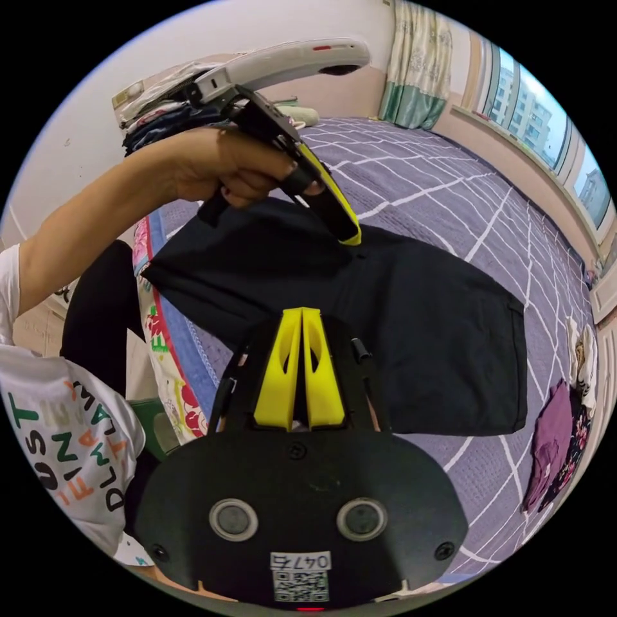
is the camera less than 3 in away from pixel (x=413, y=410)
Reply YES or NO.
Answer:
NO
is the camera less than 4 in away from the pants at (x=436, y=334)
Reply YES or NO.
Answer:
NO
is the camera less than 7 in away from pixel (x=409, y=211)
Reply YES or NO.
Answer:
NO
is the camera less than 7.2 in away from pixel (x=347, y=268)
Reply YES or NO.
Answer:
NO
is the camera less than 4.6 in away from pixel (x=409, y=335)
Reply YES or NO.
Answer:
NO
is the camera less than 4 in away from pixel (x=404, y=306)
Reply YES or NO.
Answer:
NO
